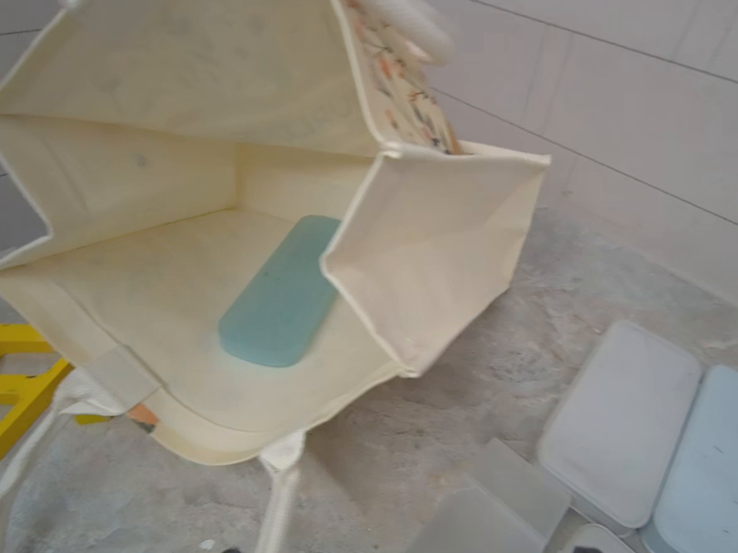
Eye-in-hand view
Measured from the camera, the surface at x=257, y=329 is three hundred thirty-seven millimetres away.
In this image, the depth of the teal pencil case at x=280, y=294 is roughly three hundred sixty-eight millimetres.
The table at x=441, y=437 sits three hundred forty-two millimetres from the camera.
